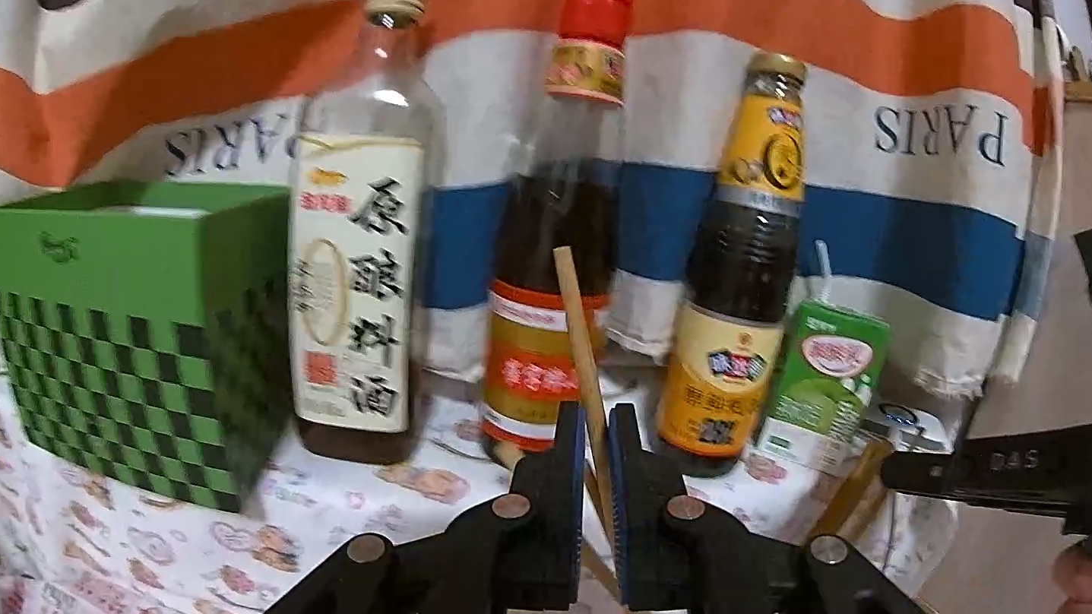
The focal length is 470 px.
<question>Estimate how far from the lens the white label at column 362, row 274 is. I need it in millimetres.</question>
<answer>About 189 mm.</answer>
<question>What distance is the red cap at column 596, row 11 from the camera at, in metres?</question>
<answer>About 0.197 m.</answer>
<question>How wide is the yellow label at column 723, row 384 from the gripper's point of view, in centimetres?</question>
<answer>About 5.8 cm.</answer>
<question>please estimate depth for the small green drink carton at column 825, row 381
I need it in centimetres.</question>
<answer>About 27.3 cm.</answer>
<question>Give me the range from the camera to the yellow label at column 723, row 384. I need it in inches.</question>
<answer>About 9.6 in.</answer>
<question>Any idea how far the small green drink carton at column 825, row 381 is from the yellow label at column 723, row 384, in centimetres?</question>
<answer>About 8.7 cm.</answer>
